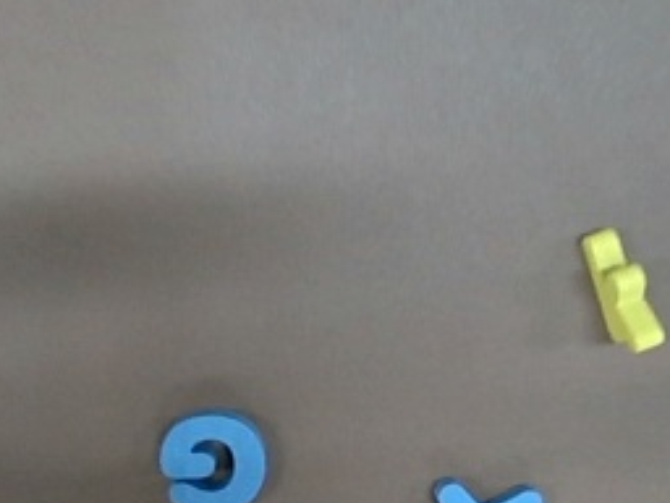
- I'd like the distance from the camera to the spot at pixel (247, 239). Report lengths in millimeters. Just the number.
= 298
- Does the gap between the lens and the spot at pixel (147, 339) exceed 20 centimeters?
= Yes
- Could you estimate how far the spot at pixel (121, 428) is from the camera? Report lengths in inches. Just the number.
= 11.8
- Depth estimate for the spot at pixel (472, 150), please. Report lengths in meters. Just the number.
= 0.301
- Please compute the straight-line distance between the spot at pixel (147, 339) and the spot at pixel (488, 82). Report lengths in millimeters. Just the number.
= 124
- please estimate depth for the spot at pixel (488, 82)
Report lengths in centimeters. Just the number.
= 29.9
